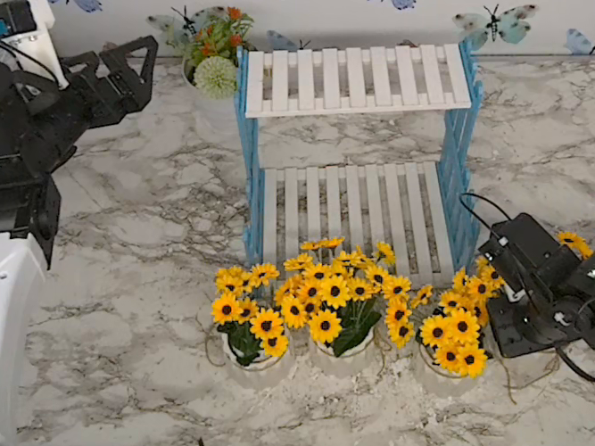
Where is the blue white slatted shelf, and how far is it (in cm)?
(374, 148), 111.4 cm
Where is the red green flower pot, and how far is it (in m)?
(210, 69), 0.993 m
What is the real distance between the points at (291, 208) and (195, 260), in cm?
15.8
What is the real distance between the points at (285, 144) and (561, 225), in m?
0.454
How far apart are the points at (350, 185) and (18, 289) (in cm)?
59.9
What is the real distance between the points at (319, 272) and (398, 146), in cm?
37.6
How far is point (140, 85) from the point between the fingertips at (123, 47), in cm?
7.9
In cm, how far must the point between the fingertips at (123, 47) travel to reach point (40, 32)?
11.1
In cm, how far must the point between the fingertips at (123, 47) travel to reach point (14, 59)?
13.4
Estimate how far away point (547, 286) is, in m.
0.637
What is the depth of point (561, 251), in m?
0.659
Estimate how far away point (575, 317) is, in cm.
58.4
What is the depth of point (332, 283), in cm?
77.0
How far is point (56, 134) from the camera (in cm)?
63.4
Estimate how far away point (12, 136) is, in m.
0.573
